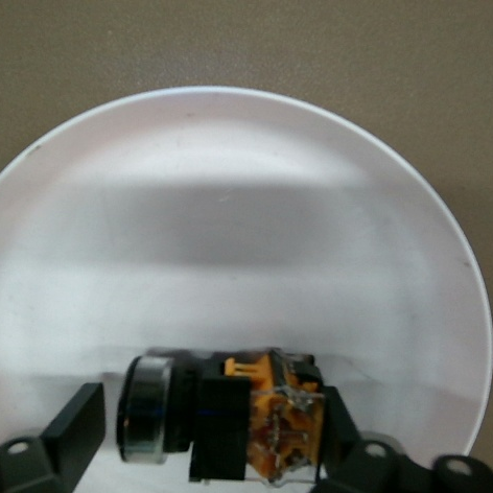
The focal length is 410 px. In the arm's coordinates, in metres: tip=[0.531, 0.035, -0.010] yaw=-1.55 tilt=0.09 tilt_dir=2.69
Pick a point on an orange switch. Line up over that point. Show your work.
Orange switch: pixel (222, 423)
Where the gripper would land: (214, 399)
Error right in the picture ≈ 0.006 m
Error up in the picture ≈ 0.011 m (measured parallel to the ground, though from here the point appears below the landing spot)
Picture right, in the arm's axes = (cos(yaw), sin(yaw)) = (cos(-1.55), sin(-1.55)) = (0.021, -1.000)
Picture up, in the arm's axes = (-sin(yaw), cos(yaw)) = (1.000, 0.021)
Move = error right × picture right + error up × picture up = 0.006 × (0.021, -1.000) + 0.011 × (1.000, 0.021) = (0.011, -0.006) m
Goal = tip + move = (0.531, 0.035) + (0.011, -0.006) = (0.542, 0.029) m
Length of the move = √(0.011² + (-0.006)²) = 0.013 m
Lined up already (within 0.02 m)? 0.013 < 0.02, so yes
